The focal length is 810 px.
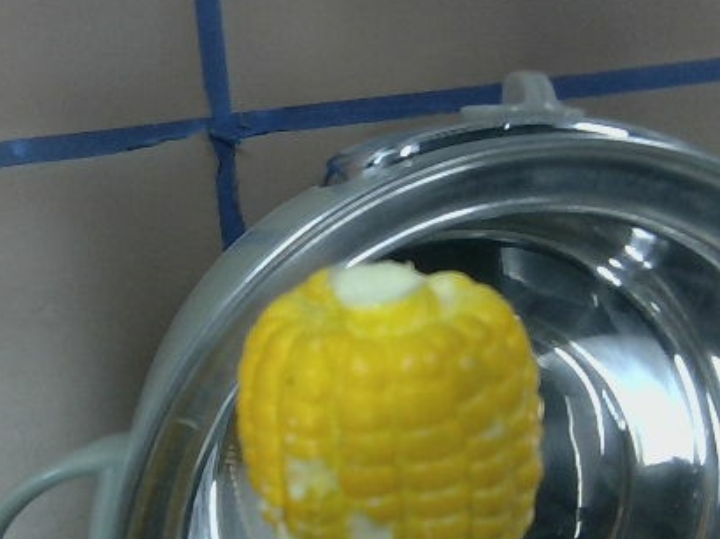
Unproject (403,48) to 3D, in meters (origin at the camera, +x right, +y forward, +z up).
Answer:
(0.017, 0.337, 0.090)

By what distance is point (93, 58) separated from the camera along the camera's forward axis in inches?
12.49

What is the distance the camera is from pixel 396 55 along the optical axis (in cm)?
33.7

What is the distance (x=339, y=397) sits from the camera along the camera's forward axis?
0.122 metres

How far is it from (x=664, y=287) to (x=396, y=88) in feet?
0.441

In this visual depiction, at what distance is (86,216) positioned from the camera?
0.319m

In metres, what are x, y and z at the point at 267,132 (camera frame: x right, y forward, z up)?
(-0.037, 0.330, 0.055)

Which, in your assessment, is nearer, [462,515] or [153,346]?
[462,515]

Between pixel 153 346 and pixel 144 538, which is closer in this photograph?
pixel 144 538

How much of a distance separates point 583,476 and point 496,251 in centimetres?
10.2

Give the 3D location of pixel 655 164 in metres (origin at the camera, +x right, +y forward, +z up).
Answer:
(0.077, 0.216, 0.027)

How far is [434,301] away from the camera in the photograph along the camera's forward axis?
13.1 cm

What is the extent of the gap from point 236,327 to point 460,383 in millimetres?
87

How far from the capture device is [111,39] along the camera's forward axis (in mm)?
318

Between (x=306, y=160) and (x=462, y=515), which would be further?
(x=306, y=160)

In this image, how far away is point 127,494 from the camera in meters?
0.195

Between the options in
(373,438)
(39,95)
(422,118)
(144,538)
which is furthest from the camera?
(422,118)

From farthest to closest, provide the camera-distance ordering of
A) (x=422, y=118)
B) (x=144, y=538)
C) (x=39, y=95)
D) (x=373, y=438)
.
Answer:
(x=422, y=118) > (x=39, y=95) > (x=144, y=538) > (x=373, y=438)

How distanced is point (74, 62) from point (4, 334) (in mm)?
110

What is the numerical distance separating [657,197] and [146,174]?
193mm

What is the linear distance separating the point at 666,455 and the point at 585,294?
70 millimetres

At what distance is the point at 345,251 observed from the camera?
20.4 cm

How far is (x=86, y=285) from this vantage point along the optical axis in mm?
320
